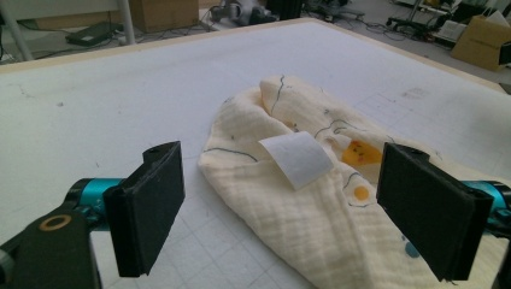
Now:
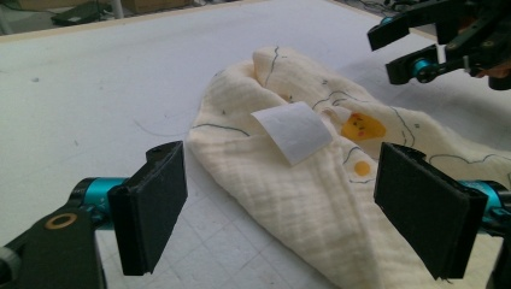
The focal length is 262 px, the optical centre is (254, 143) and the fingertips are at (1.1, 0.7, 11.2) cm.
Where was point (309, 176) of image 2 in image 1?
[311, 200]
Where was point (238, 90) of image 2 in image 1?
[246, 118]
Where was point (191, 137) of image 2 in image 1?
[202, 161]
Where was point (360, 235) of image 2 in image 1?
[358, 257]
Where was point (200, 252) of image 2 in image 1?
[211, 270]
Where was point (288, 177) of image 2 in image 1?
[292, 201]
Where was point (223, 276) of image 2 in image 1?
out of view
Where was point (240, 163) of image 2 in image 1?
[248, 187]
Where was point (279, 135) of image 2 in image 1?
[284, 162]
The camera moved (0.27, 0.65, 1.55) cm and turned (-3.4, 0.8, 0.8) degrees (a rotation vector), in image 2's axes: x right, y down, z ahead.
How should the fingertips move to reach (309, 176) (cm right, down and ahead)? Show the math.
Same point in image 1: (311, 200)
Lens distortion: small
With the camera's turn undone = (311, 200) rotated by (3.4, -0.8, -0.8) degrees = (307, 183)
Shift in y = 183 - 176 = 7 px, too small to triangulate
Depth by eye ~ 15.6 cm
Right of the camera = (x - centre x) * depth / focal length = (309 - 254) * 15.6 / 262 = 3.3 cm
Down from the camera = (y - centre y) * depth / focal length = (176 - 143) * 15.6 / 262 = 2.0 cm
Offset = (right, down, depth) - fingertips = (3.3, 2.0, 15.6) - (1.1, 0.7, 11.2) = (2.2, 1.3, 4.4) cm
Between the fingers? no
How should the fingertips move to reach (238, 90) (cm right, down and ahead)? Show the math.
Same point in image 1: (246, 118)
Lens distortion: small
With the camera's turn undone = (246, 118) rotated by (3.4, -0.8, -0.8) degrees = (242, 102)
Shift in y = 102 - 90 = 12 px
Pixels from centre = 102 - 143 = -41 px
Depth = (focal length * move down - pixels from centre * move ahead) / shift = (262 * 0.65 - (-41) * 1.55) / 12 = (170.3 - (-63.55)) / 12 = 233.85 / 12 = 19.5 cm
Right of the camera = (x - centre x) * depth / focal length = (238 - 254) * 19.5 / 262 = -1.2 cm
Down from the camera = (y - centre y) * depth / focal length = (90 - 143) * 19.5 / 262 = -3.9 cm
Offset = (right, down, depth) - fingertips = (-1.2, -3.9, 19.5) - (1.1, 0.7, 11.2) = (-2.3, -4.6, 8.3) cm
Between the fingers? no
